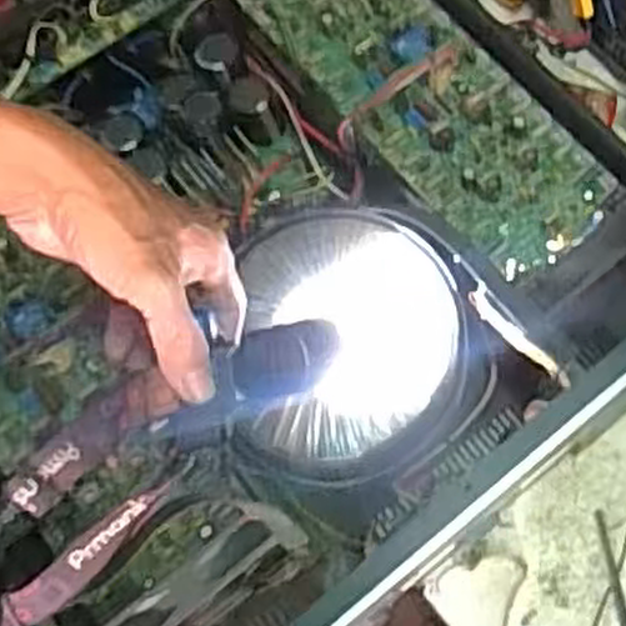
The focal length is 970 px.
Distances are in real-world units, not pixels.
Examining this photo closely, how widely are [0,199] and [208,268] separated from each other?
0.357 ft

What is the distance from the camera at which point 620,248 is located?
1.880 feet

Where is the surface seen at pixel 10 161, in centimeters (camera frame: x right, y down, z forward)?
(-13.9, -7.1, 46.9)

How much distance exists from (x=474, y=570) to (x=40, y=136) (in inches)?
14.83

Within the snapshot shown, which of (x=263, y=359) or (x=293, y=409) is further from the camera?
(x=293, y=409)

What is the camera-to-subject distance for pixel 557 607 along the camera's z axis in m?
0.627

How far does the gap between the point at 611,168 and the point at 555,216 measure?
51mm

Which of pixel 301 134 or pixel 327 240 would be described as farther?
pixel 301 134

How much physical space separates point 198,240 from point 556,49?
379 mm

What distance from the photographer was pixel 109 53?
2.415 ft

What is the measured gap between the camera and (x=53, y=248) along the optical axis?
51.8 centimetres

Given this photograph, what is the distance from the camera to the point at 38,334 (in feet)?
2.082

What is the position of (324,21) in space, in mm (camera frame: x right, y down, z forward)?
(8, -206, 679)

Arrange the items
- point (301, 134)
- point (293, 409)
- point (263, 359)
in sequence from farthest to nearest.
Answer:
point (301, 134) > point (293, 409) > point (263, 359)

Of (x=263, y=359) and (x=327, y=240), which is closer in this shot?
(x=263, y=359)

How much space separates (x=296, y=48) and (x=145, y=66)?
14.8 centimetres

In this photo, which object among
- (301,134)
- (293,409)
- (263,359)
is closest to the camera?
(263,359)

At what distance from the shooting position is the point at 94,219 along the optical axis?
48.2cm

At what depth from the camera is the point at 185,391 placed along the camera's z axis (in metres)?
0.503

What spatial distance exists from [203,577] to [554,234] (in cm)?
29.2

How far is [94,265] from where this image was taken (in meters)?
0.489

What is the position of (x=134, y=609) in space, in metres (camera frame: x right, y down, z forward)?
(-0.094, 0.159, 0.560)

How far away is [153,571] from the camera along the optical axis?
0.589m
